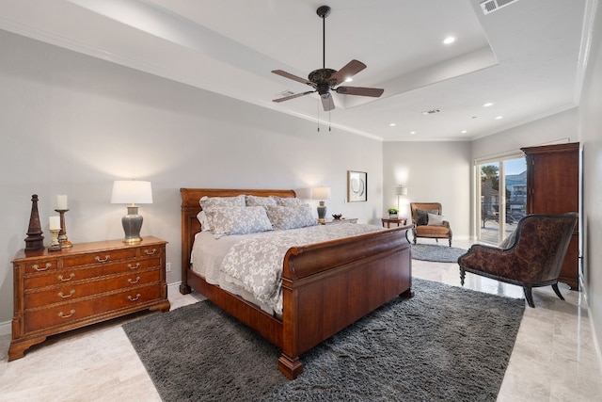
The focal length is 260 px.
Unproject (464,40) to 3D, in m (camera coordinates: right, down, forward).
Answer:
(1.80, -1.78, 2.88)

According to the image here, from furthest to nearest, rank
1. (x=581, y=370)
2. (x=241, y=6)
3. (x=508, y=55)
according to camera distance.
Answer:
(x=508, y=55), (x=241, y=6), (x=581, y=370)

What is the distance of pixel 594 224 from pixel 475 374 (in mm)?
1893

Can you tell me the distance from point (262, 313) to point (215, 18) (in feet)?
9.05

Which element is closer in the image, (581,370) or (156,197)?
(581,370)

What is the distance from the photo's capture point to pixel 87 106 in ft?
9.00

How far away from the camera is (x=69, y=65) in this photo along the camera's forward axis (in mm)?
2641

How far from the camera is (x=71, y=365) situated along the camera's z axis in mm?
1930

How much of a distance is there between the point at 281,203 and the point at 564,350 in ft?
10.7

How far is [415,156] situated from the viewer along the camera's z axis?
721 centimetres

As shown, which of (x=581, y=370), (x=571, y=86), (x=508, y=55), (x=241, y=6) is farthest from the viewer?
(x=571, y=86)

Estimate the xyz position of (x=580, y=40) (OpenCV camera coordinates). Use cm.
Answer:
(273, -157, 255)

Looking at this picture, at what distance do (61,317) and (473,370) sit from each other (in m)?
3.25

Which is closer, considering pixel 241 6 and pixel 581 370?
pixel 581 370

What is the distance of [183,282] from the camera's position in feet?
10.9

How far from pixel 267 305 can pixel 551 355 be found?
7.28 feet

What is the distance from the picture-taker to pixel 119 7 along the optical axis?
226cm

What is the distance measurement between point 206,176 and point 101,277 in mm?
1719

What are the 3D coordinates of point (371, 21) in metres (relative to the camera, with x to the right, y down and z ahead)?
(0.69, -1.76, 2.56)

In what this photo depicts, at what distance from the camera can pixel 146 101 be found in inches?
123

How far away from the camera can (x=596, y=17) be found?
2.11 meters

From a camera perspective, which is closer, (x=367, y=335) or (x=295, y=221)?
(x=367, y=335)

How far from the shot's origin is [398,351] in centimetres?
207
